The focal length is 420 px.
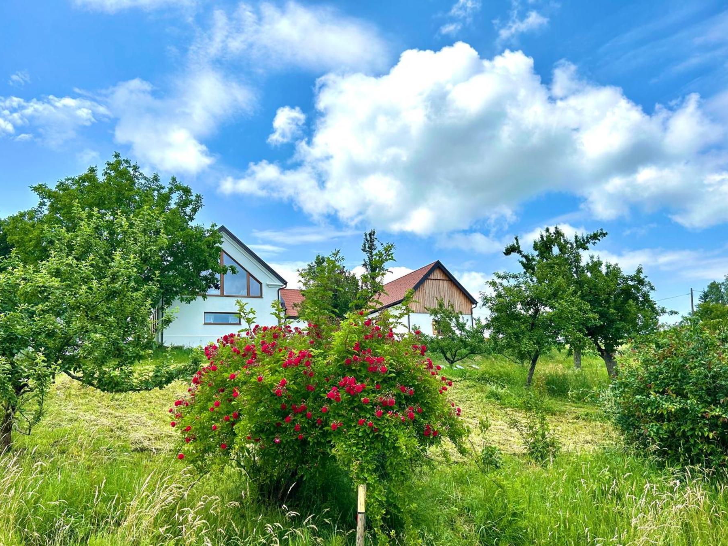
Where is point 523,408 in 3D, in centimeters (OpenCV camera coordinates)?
(409, 348, 1065)

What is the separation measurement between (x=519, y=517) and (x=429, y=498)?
98cm

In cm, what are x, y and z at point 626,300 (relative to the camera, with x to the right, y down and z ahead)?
(1022, 107, 1624)

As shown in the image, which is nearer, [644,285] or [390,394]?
[390,394]

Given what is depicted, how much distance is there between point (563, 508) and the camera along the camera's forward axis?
401 centimetres

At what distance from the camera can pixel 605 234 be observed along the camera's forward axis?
1898 centimetres

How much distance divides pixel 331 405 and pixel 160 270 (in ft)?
63.4

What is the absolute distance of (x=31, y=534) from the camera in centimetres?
327

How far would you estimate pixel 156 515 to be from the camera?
347 cm

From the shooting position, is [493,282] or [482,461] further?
[493,282]

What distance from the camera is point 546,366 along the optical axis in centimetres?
1695

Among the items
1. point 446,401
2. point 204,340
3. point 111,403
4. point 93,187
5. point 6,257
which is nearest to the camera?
point 446,401

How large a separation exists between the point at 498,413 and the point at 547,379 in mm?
4424

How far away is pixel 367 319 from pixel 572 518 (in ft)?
8.58

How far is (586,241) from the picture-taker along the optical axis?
18.9 metres

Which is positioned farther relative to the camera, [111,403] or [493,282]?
[493,282]

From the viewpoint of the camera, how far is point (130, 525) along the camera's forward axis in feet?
10.6

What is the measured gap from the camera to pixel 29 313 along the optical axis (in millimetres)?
5303

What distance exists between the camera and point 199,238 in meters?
21.0

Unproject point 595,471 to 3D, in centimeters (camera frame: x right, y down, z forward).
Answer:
(269, 230, 482)

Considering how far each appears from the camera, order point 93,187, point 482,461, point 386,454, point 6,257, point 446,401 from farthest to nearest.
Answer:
point 93,187, point 6,257, point 482,461, point 446,401, point 386,454

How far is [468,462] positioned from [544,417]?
4.45 feet

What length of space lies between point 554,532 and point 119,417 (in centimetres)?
724
